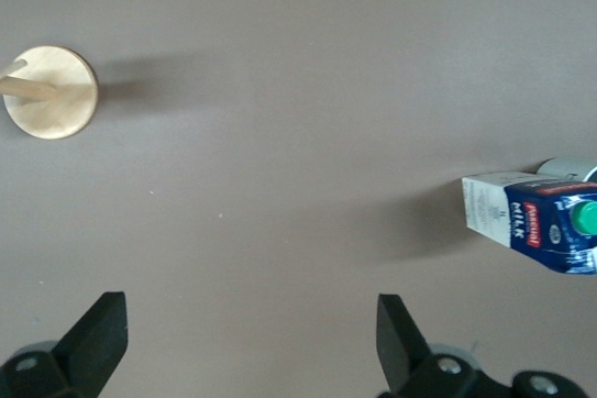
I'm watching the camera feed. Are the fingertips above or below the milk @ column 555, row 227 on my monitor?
below

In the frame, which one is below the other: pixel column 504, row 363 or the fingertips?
pixel column 504, row 363

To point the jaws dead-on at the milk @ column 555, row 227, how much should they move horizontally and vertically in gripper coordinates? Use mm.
272 to the right / 23 down

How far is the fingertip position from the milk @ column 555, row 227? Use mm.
360

